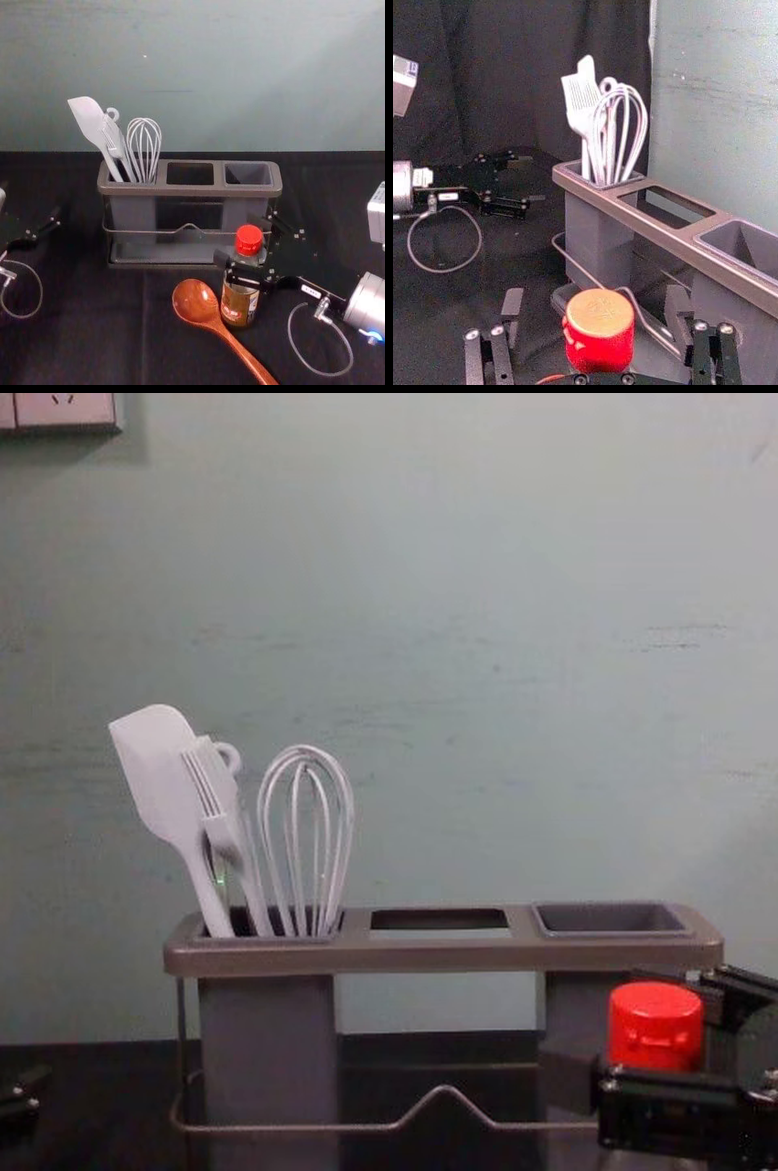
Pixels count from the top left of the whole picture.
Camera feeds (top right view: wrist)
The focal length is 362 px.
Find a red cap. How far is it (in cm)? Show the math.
Location: (600, 334)
Endpoints: (563, 331), (634, 331)
Size in pixels = 634 - 563 = 71 px
Real size ≈ 3.0 cm
Distance from the camera = focal length × real size / size in pixels = 362 × 3.0 / 71 = 15.3 cm
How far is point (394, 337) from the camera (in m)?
0.36
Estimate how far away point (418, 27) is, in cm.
73.0
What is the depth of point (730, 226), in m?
0.24
